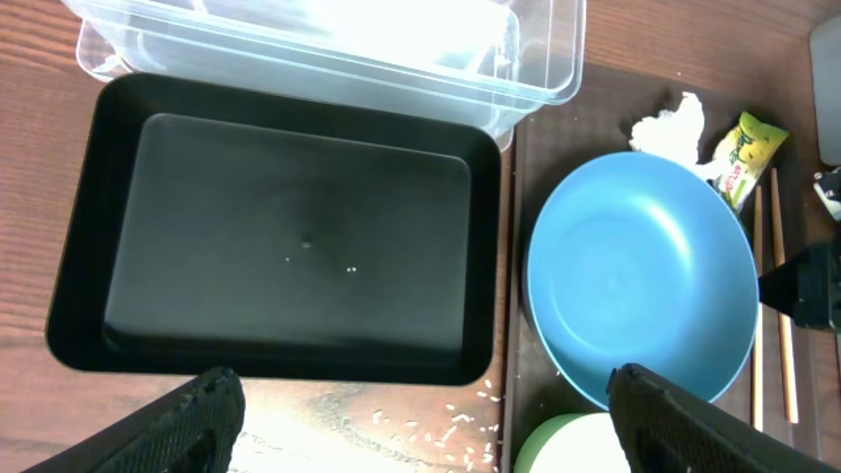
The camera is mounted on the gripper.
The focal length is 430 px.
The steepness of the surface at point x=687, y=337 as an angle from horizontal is 46 deg.
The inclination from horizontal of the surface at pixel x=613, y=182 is 53 deg.
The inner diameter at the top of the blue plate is 190 mm.
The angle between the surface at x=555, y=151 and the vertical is 90 deg.
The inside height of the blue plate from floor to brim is 44 mm.
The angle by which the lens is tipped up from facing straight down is 15 deg.
